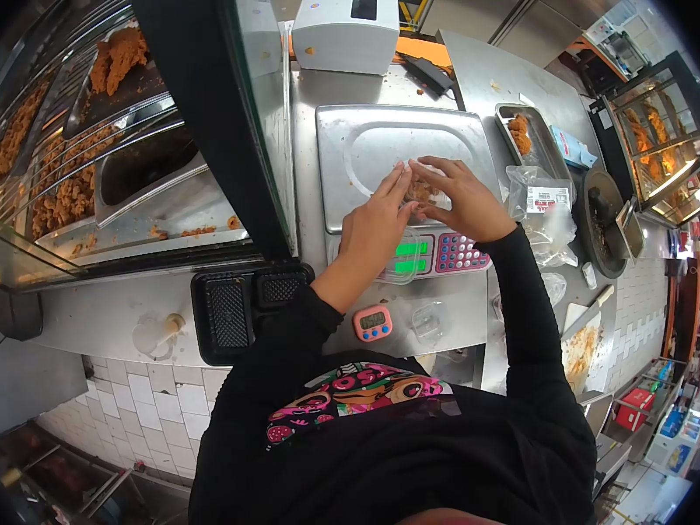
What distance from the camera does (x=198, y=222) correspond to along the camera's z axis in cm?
35.3

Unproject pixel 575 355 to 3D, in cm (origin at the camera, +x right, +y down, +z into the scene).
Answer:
(68.6, 27.0, 56.0)

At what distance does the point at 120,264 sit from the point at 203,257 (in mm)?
168

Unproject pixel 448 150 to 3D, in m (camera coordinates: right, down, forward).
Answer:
(0.175, -0.200, 0.427)

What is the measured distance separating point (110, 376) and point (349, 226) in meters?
1.732

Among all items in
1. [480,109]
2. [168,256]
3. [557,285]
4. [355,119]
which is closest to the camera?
[168,256]

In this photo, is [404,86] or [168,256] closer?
[168,256]

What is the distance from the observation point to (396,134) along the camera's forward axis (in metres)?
0.422

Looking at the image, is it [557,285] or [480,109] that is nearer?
[557,285]

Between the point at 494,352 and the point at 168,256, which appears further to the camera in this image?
the point at 494,352

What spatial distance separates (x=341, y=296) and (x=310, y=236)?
1.043 ft

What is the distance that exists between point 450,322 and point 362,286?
297mm

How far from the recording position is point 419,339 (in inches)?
20.12

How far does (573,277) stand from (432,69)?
2.234ft

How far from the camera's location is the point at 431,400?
23.4 centimetres

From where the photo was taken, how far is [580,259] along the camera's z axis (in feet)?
1.889

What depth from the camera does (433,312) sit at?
51.9 cm

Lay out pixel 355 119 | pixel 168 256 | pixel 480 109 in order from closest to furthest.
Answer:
pixel 168 256 < pixel 355 119 < pixel 480 109

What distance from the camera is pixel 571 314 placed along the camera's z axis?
55.7 centimetres

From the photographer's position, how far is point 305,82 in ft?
1.760

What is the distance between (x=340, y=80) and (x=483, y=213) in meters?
0.487

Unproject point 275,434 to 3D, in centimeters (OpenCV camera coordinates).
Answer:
(-6.7, 15.6, 20.2)

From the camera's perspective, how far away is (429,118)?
43.1cm
